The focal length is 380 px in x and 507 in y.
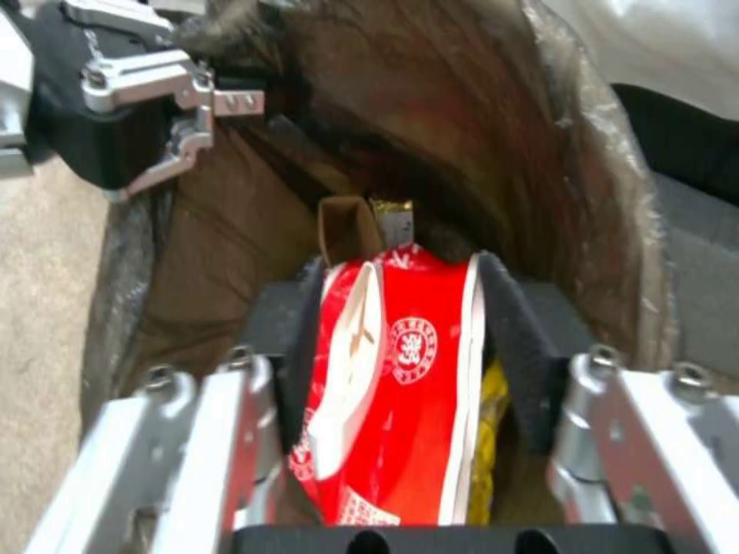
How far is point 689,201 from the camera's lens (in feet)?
1.00

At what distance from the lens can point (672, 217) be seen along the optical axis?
0.31 m

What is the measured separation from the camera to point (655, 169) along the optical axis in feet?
1.05

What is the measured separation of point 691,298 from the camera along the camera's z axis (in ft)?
1.07

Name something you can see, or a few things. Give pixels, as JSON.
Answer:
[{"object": "crushed red-and-white paper bowl", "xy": [407, 385]}]
